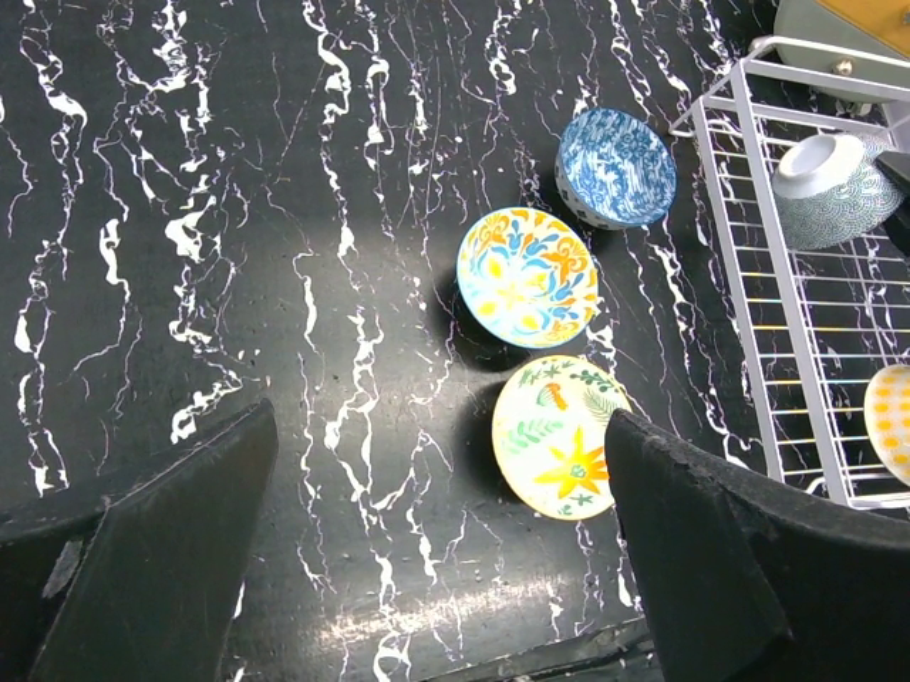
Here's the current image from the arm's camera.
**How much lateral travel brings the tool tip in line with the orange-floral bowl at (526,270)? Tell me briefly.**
Approximately 7.2 cm to the right.

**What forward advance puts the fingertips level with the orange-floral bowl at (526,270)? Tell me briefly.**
28.8 cm along the approach axis.

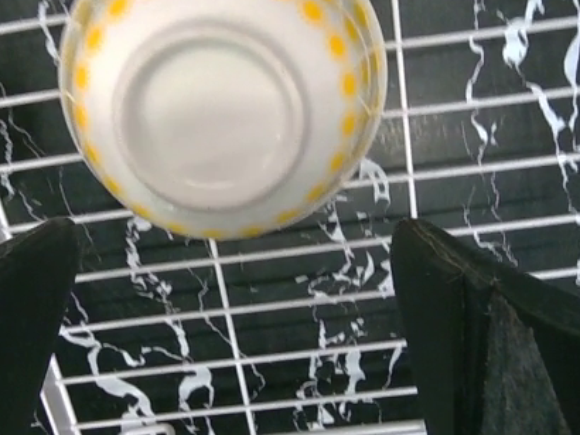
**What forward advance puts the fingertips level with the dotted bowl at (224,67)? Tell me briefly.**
3.8 cm along the approach axis.

